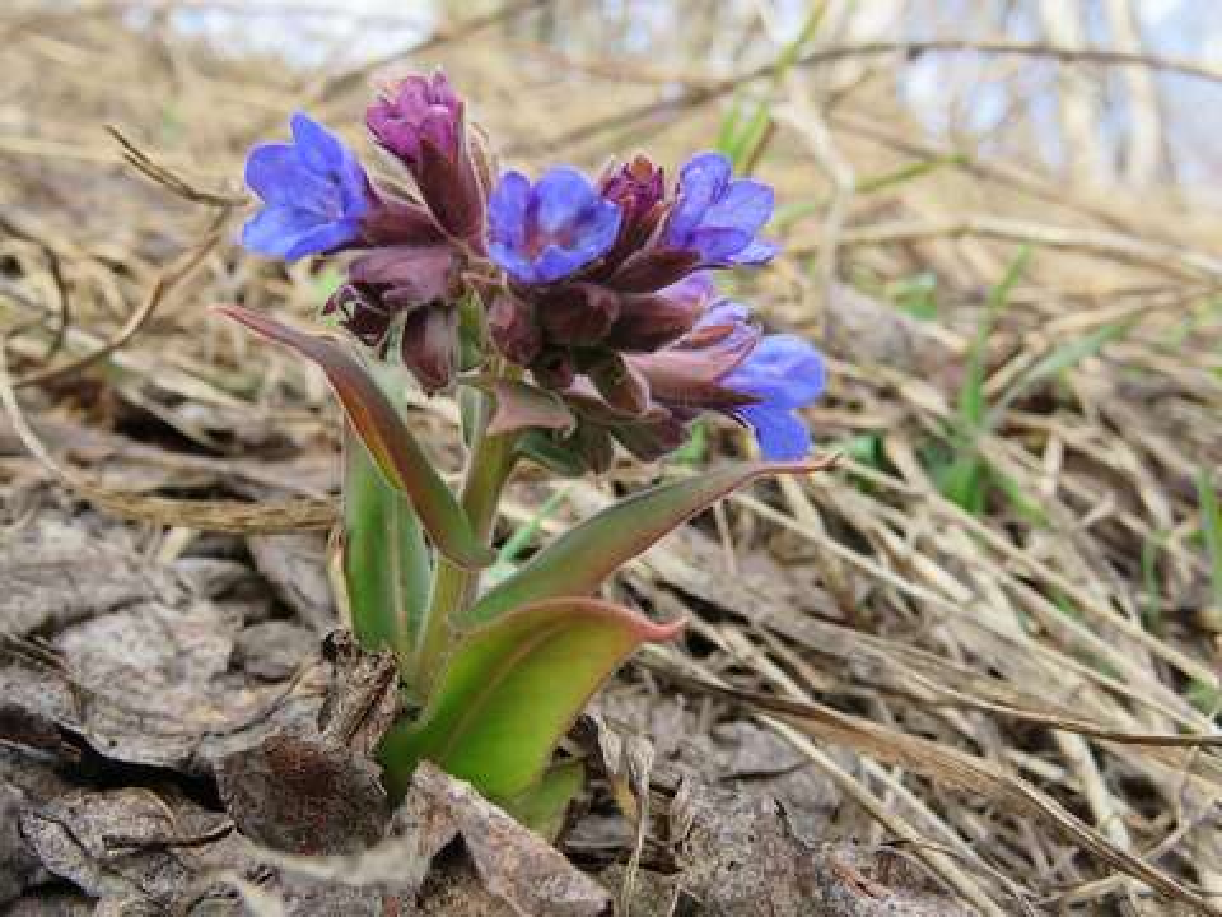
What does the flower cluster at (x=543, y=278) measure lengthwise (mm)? 83 mm
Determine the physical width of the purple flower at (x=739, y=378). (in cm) 1.3 cm
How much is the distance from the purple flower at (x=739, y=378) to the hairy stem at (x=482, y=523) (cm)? 4.4 cm
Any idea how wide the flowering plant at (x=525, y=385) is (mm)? 82 mm
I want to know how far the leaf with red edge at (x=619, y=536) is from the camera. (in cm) 27.9 cm
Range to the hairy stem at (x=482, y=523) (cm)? 29.1 cm
